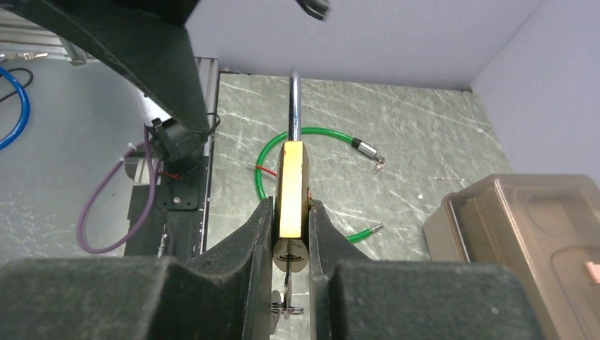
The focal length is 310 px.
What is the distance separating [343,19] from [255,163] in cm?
37.7

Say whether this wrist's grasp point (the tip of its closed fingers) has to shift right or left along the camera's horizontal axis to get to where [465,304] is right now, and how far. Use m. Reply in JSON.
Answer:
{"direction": "right", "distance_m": 0.022}

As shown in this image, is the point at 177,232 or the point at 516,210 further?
the point at 177,232

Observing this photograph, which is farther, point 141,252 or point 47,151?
point 47,151

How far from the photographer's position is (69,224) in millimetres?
502

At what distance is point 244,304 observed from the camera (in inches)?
2.37

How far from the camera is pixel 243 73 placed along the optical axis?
0.785 metres

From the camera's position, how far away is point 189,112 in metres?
0.166

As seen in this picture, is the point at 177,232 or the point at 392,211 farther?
the point at 392,211

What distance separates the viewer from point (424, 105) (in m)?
0.802

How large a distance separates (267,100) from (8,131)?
1.621ft

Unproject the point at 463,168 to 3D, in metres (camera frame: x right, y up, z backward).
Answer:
(0.370, -0.001, -0.717)

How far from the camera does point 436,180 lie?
2.255 ft

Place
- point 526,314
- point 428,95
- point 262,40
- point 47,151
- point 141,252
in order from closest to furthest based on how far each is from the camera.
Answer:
point 526,314
point 141,252
point 47,151
point 262,40
point 428,95

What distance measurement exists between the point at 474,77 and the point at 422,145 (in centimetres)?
32.1

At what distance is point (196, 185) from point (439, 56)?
677mm

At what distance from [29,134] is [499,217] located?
815mm

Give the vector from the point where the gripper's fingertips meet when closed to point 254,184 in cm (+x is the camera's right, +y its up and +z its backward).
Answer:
(-9.4, -1.2, -45.3)

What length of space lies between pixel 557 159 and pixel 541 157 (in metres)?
0.036

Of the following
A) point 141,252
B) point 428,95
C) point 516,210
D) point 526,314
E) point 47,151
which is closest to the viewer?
point 526,314

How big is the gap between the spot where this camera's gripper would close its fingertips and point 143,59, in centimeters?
10.9

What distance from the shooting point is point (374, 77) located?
0.839 metres

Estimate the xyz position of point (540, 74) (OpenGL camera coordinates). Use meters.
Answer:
(0.531, 0.211, -0.685)

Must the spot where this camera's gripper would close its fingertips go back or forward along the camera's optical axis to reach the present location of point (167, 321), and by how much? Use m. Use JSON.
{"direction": "back", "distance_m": 0.114}

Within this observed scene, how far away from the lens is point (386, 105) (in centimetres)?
77.8

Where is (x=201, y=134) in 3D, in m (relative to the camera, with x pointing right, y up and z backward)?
(-0.167, 0.054, -0.492)

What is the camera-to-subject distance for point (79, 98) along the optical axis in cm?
62.3
